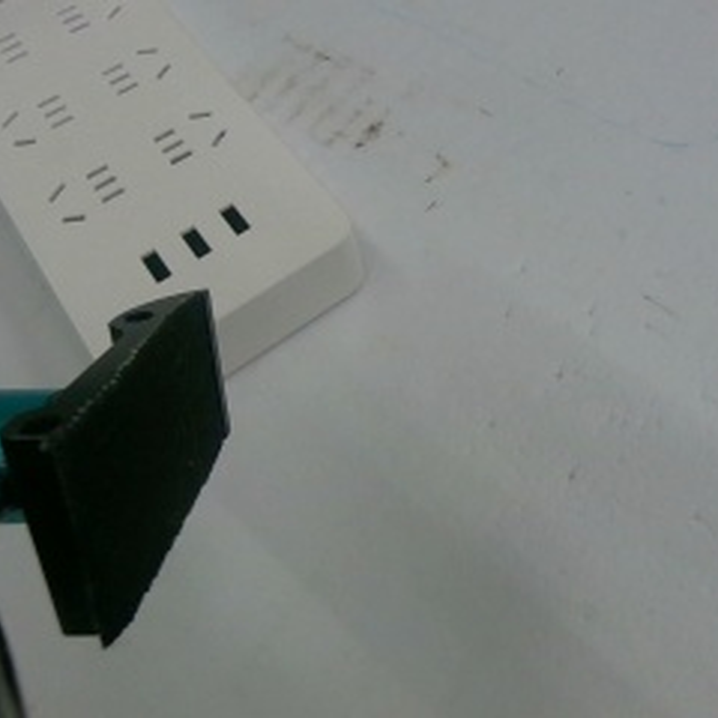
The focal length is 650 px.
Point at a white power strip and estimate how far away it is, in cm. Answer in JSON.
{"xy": [160, 198], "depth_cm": 21.0}
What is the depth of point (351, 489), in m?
0.20
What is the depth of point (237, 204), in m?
0.21
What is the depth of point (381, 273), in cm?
22.9
